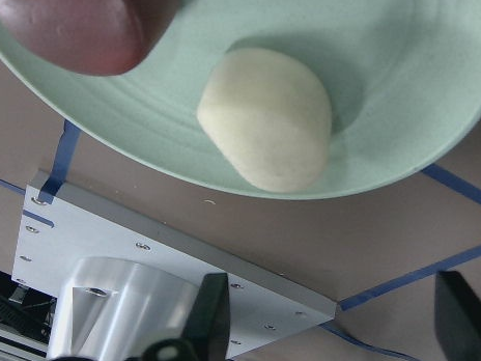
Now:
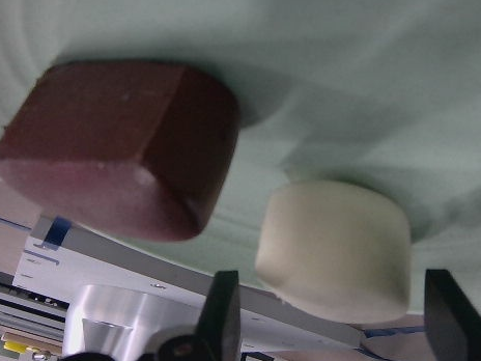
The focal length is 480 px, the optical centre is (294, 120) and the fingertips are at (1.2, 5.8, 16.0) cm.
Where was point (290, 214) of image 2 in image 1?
[226, 73]
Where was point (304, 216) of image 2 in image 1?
[236, 71]
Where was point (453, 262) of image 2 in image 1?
[373, 140]
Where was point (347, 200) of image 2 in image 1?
[270, 59]
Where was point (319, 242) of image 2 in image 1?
[249, 86]
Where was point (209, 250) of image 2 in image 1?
[176, 154]
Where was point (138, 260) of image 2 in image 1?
[124, 215]
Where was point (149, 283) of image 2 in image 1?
[135, 242]
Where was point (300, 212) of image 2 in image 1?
[233, 69]
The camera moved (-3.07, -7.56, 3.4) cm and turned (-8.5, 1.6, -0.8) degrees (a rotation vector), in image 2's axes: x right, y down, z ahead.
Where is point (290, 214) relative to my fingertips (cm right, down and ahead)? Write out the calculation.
Same point in image 1: (226, 73)
Lens distortion: small
Without the rotation = (226, 73) rotated by (8.5, -1.6, 0.8) degrees = (211, -2)
Shift in y = -2 - 214 = -216 px
Pixels from centre = -2 - 120 = -122 px
Depth = (focal length * move down - pixels from centre * move ahead) / shift = (480 * (-7.56) - (-122) * 3.4) / (-216) = (-3628.8 - (-414.8)) / (-216) = -3214 / (-216) = 14.9 cm
Right of the camera = (x - centre x) * depth / focal length = (290 - 294) * 14.9 / 480 = -0.1 cm
Down from the camera = (y - centre y) * depth / focal length = (214 - 120) * 14.9 / 480 = 2.9 cm
From the fingertips = (right, down, depth) - fingertips = (-0.1, 2.9, 14.9) - (1.2, 5.8, 16.0) = (-1.3, -2.9, -1.1) cm
Would the fingertips close on that exact spot? no
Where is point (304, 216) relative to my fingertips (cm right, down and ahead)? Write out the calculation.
Same point in image 1: (236, 71)
Lens distortion: small
Without the rotation = (236, 71) rotated by (8.5, -1.6, 0.8) degrees = (222, -4)
Shift in y = -4 - 216 = -220 px
Pixels from centre = -4 - 120 = -124 px
Depth = (focal length * move down - pixels from centre * move ahead) / shift = (480 * (-7.56) - (-124) * 3.4) / (-220) = (-3628.8 - (-421.6)) / (-220) = -3207.2 / (-220) = 14.6 cm
Right of the camera = (x - centre x) * depth / focal length = (304 - 294) * 14.6 / 480 = 0.3 cm
Down from the camera = (y - centre y) * depth / focal length = (216 - 120) * 14.6 / 480 = 2.9 cm
From the fingertips = (right, down, depth) - fingertips = (0.3, 2.9, 14.6) - (1.2, 5.8, 16.0) = (-0.9, -2.9, -1.4) cm
Would the fingertips close on that exact spot? no
